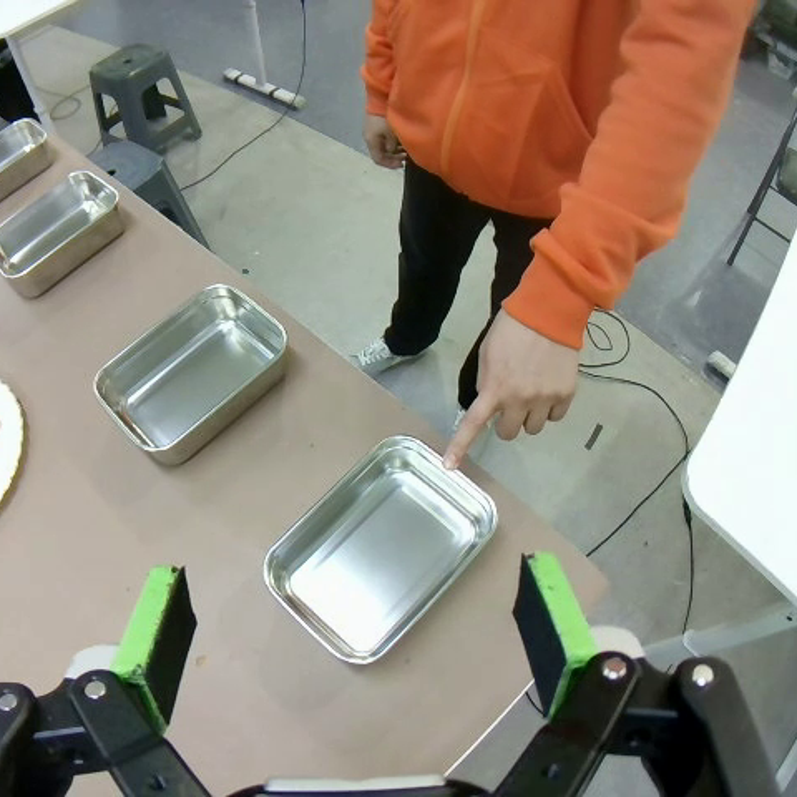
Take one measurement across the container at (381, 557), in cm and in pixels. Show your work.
True size ≈ 18.8 cm
Edge pixels: (304, 625), (458, 471)
Size in the image = √((458 − 304)² + (625 − 471)²) = 218 px
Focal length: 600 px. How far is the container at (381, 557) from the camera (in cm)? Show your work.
Distance from the camera = focal length × true size ÷ size in the image = 600 × 18.8 ÷ 218 = 51.7 cm
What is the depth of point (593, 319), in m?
1.740
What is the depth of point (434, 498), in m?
0.543
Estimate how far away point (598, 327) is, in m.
1.722
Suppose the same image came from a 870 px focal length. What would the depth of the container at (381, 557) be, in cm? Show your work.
Distance from the camera = focal length × true size ÷ size in the image = 870 × 18.8 ÷ 218 = 75.0 cm
